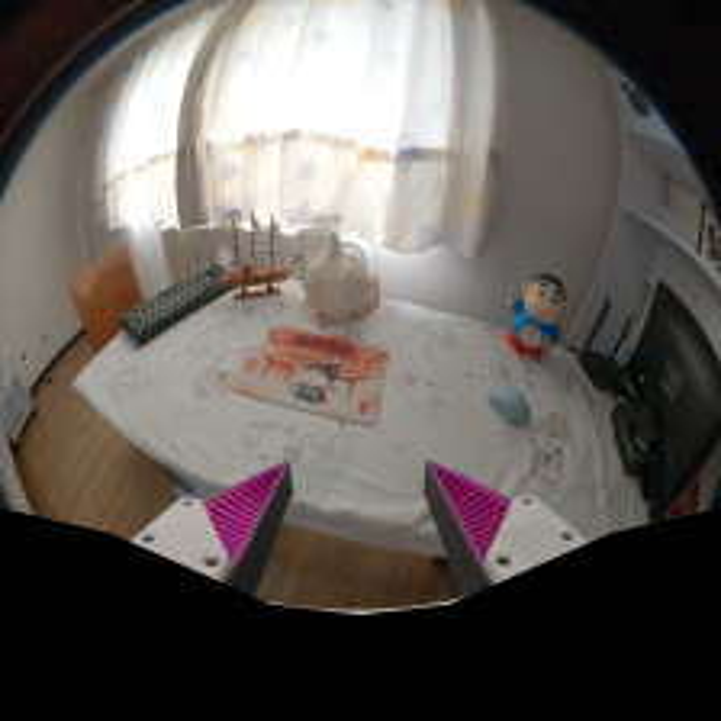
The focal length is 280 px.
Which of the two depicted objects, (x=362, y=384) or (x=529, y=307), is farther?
(x=529, y=307)

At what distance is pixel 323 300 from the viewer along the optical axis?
62.5 cm

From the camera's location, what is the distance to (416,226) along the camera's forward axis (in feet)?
2.323

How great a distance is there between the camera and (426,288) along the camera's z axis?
96.0 cm

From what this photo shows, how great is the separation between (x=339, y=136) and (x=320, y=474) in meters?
0.921

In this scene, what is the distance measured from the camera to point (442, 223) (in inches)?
30.71

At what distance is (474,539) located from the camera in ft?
0.258

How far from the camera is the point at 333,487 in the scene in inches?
14.03

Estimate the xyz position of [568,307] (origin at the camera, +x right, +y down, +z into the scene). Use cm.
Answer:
(75.2, -18.8, 80.2)

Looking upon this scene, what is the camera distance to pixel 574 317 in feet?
2.662

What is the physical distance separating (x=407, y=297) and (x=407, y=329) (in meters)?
0.383

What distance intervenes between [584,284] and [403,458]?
0.897 metres

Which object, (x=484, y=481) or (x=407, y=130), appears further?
(x=407, y=130)

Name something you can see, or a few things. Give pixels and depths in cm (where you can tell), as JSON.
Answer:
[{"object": "dark screen", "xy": [671, 387]}, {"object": "model ship", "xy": [259, 249], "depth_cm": 60.8}, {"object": "abacus", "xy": [172, 304], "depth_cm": 56.7}, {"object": "white cloth", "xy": [194, 403], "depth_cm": 42.0}, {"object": "colourful printed mat", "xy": [307, 381], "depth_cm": 49.8}]

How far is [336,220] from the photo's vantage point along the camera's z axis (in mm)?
858

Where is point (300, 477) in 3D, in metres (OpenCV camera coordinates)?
(-0.083, 0.164, 0.360)

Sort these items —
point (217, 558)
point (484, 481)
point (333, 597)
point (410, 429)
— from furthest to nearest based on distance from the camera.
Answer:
point (333, 597) > point (410, 429) > point (484, 481) > point (217, 558)

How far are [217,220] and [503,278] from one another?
1.058 metres
